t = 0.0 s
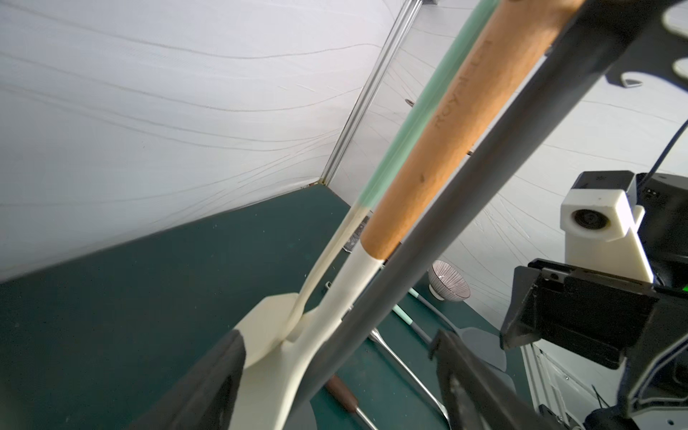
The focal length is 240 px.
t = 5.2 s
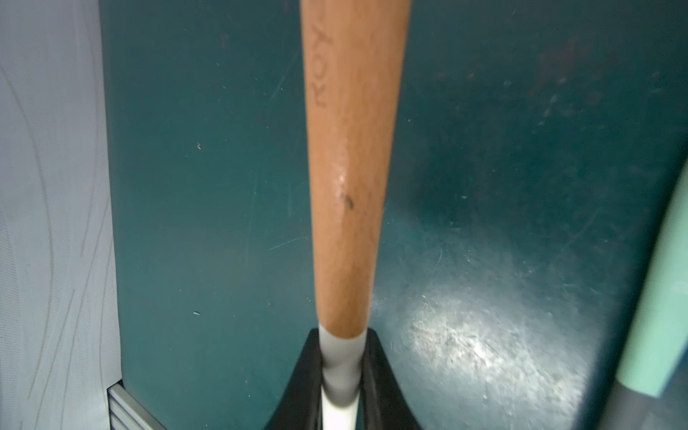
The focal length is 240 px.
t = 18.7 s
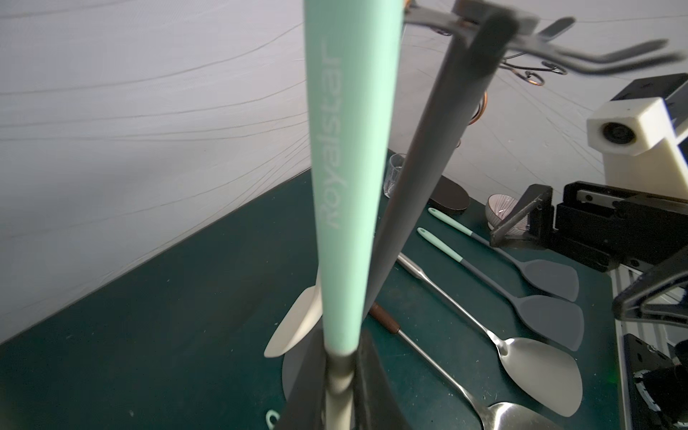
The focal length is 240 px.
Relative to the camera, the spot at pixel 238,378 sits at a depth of 327 mm.
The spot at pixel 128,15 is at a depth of 260 mm.
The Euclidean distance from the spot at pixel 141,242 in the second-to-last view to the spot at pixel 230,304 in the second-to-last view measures 147 mm.
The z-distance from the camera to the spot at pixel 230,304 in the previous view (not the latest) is 224 mm.
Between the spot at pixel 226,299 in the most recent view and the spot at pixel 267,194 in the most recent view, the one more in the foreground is the spot at pixel 226,299 in the most recent view.
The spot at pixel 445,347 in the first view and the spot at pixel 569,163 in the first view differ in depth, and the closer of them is the spot at pixel 445,347 in the first view.
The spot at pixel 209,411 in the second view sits 262 mm from the camera.
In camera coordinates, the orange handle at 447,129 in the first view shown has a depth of 87 mm.
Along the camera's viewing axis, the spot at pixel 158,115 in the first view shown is 307 mm out.
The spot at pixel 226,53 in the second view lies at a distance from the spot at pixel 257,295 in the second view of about 185 mm.
